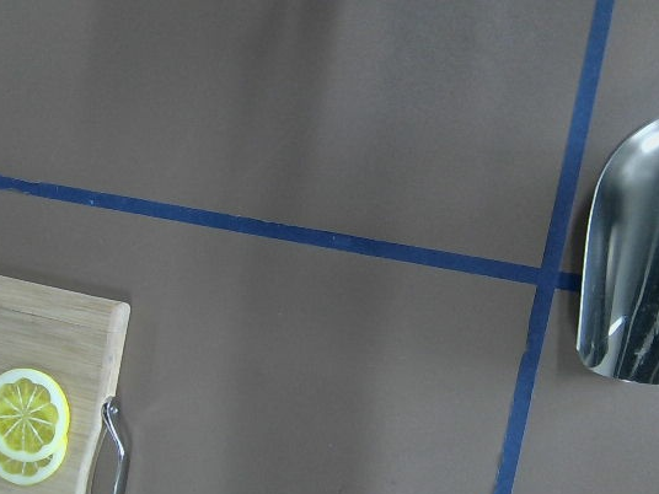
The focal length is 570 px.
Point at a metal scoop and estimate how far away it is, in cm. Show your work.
Pixel: (635, 313)
Edges: (633, 133), (633, 381)
Span in pixels = 381 - 133 = 248 px
True span: about 13.3 cm
Distance = focal length * true span / span in pixels = 570 * 13.3 / 248 = 30.6 cm
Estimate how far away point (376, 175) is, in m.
0.34
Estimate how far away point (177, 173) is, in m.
0.36
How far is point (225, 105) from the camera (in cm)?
35.8
